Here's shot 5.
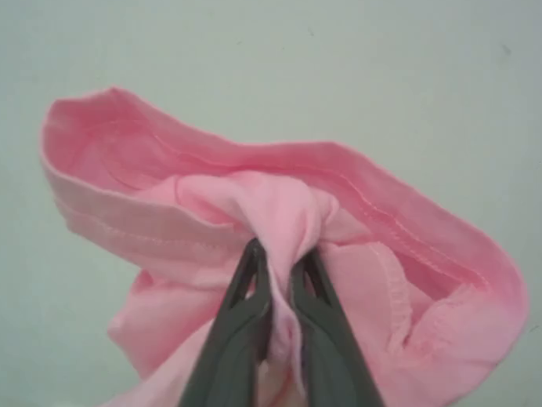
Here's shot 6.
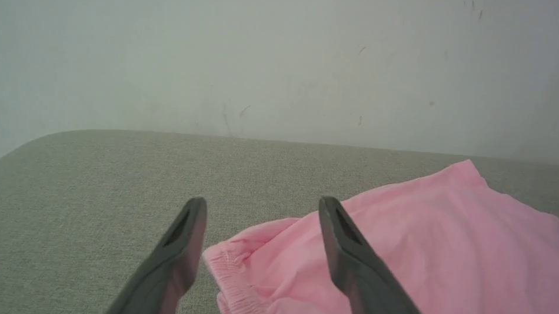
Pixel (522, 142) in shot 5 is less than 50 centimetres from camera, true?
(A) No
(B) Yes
(B) Yes
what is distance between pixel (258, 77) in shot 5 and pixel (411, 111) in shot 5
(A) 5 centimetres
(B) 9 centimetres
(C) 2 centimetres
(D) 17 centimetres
(D) 17 centimetres
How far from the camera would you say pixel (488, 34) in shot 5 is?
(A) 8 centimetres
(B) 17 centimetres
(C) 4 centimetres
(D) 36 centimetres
(D) 36 centimetres
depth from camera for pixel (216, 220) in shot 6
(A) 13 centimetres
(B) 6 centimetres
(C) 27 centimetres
(C) 27 centimetres
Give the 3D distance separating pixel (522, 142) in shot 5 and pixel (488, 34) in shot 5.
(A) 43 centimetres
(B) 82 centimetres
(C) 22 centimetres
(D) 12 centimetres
(D) 12 centimetres
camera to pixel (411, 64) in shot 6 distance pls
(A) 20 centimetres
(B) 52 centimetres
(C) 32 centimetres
(B) 52 centimetres
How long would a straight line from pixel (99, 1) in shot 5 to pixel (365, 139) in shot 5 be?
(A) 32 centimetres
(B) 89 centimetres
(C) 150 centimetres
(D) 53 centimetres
(A) 32 centimetres
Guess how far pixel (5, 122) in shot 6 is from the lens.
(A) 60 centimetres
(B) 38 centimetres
(A) 60 centimetres
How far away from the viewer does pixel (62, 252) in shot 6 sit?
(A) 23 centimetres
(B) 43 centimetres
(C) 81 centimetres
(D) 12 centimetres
(A) 23 centimetres
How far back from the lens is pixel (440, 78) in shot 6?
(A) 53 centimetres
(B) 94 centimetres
(A) 53 centimetres
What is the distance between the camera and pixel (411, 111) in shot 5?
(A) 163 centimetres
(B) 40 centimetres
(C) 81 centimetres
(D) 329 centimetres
(B) 40 centimetres
